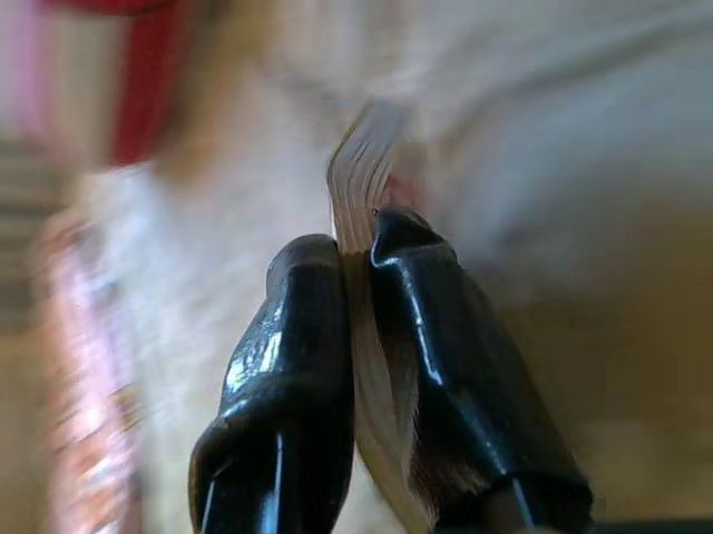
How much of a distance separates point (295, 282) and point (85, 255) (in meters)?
0.901

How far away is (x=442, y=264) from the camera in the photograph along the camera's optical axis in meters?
0.070

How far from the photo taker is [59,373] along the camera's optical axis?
855 mm

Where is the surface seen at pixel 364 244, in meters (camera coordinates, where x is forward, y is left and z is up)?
(0.089, -0.002, 0.004)

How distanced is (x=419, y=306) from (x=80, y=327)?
920mm

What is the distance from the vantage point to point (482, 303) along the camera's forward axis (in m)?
0.066

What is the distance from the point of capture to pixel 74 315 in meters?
0.836

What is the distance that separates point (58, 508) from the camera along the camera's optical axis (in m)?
0.805

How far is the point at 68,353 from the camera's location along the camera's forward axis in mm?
840

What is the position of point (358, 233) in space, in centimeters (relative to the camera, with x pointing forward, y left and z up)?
(9.3, -0.1, 0.6)

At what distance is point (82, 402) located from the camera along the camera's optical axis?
80.5cm

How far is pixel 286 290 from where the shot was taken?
0.221 feet

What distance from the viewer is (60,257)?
888mm

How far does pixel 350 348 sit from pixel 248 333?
1.6 cm

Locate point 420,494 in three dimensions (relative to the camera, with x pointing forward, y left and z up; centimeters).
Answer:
(6.7, -1.0, -3.5)
